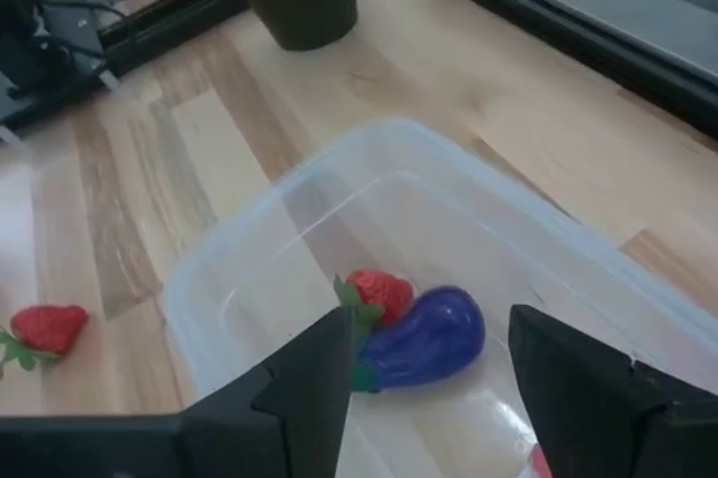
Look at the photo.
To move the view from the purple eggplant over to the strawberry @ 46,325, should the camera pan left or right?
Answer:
Left.
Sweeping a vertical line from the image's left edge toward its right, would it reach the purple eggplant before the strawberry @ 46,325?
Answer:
No.
